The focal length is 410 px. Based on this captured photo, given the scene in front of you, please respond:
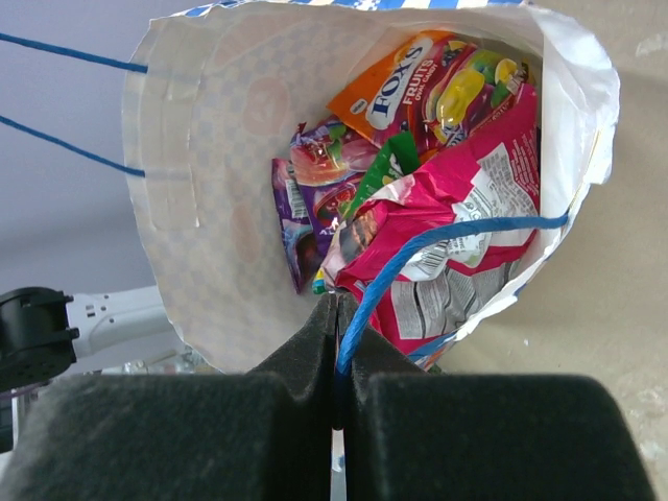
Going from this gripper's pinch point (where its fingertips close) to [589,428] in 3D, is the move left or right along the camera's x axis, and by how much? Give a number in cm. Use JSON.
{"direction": "right", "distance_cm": 2.0}

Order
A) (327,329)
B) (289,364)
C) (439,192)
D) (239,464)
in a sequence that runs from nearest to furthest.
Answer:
(239,464)
(289,364)
(327,329)
(439,192)

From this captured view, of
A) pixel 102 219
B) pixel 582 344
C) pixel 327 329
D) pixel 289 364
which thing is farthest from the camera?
pixel 102 219

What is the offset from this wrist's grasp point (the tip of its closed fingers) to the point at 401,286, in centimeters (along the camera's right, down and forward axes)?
(3.9, 0.3, 10.5)

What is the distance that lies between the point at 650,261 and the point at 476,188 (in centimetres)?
19.5

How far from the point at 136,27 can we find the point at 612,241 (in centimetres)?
67.5

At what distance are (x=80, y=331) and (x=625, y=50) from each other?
610 millimetres

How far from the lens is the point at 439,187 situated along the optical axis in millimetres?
244

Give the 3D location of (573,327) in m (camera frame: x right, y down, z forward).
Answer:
(0.215, 0.066, 0.375)

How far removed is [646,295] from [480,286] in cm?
17.5

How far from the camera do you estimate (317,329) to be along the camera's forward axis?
4.12 inches

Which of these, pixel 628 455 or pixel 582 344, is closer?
pixel 628 455

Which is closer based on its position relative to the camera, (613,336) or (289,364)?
(289,364)

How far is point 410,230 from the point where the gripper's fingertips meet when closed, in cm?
11.3

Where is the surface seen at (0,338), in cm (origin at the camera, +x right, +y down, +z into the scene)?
(-36.9, 8.9, 43.8)

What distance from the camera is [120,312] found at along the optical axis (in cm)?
49.9

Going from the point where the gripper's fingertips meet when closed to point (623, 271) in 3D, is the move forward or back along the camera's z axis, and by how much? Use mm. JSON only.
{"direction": "forward", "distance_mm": 192}

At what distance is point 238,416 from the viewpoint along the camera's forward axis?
3.2 centimetres

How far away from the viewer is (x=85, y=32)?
1.867 ft

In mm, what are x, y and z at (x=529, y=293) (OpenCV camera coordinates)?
(188, 37, 405)

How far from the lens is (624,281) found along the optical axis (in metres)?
0.342

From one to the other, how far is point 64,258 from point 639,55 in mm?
840

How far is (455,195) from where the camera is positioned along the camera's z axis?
24.3 cm

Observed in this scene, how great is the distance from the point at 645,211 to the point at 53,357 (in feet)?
1.970

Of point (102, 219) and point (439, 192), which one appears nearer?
point (439, 192)

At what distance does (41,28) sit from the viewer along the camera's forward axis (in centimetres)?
54.2

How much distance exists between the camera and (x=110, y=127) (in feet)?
2.127
